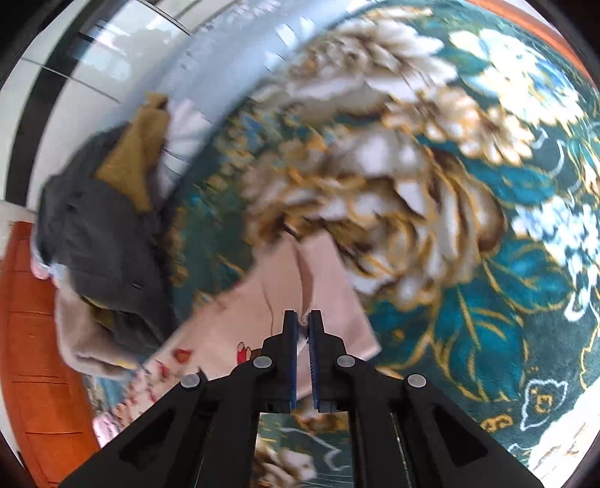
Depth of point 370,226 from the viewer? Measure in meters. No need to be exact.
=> about 0.17 metres
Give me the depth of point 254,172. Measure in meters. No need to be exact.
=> about 0.24 metres
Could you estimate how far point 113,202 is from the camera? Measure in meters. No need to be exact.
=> about 0.23 metres
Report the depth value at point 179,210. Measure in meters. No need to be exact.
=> about 0.31 metres
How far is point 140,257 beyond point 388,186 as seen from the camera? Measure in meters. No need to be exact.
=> about 0.09 metres
